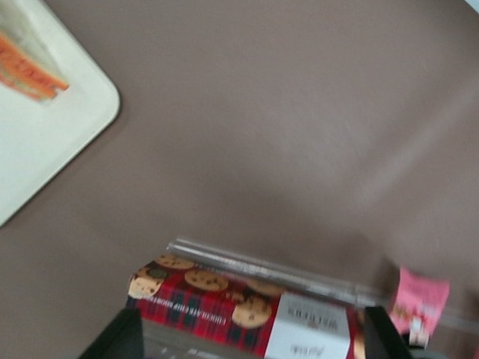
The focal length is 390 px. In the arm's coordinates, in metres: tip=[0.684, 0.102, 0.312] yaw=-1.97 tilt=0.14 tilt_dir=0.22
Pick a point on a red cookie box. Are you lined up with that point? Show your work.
Red cookie box: at (243, 314)
Where the gripper would land: (297, 219)
Offset right in the image ≈ -0.047 m
Offset up in the image ≈ -0.076 m
Image right, in the arm's axes = (cos(yaw), sin(yaw)) = (cos(-1.97), sin(-1.97)) = (-0.389, -0.921)
Image up, in the arm's axes = (-sin(yaw), cos(yaw)) = (0.921, -0.389)
Move = offset right · image right + offset up · image up = -0.047 · (-0.389, -0.921) + (-0.076) · (0.921, -0.389) = (-0.052, 0.073) m
Goal = tip + move = (0.684, 0.102) + (-0.052, 0.073) = (0.632, 0.175) m
Length of the move = √((-0.052)² + 0.073²) = 0.090 m
Lined up (within 0.02 m)? 0.090 ≥ 0.02, so no
